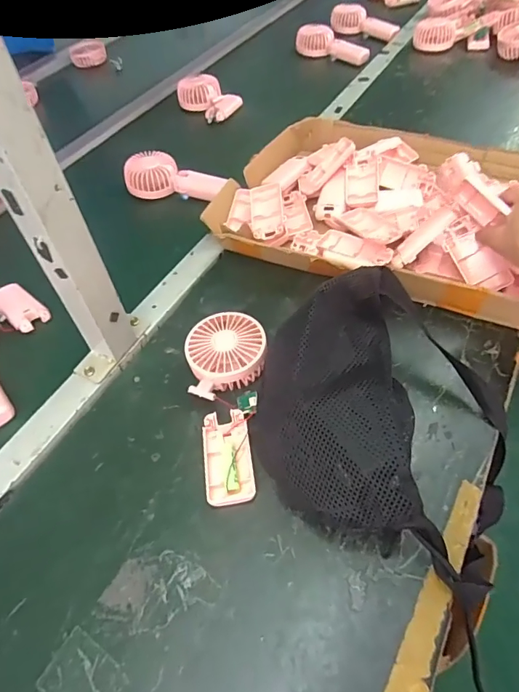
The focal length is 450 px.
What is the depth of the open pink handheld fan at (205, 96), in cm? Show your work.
Edges: (181, 79), (229, 117)
Physical size ≈ 12.8 cm
Size in pixels = √((229 - 181)² + (117 - 79)²) = 61 px
Depth = focal length · physical size / size in pixels = 450 · 12.8 / 61 = 94.4 cm
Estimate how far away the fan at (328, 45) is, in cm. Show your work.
Edges: (295, 38), (369, 51)
Physical size ≈ 17.6 cm
Size in pixels = √((369 - 295)² + (51 - 38)²) = 75 px
Depth = focal length · physical size / size in pixels = 450 · 17.6 / 75 = 105.6 cm
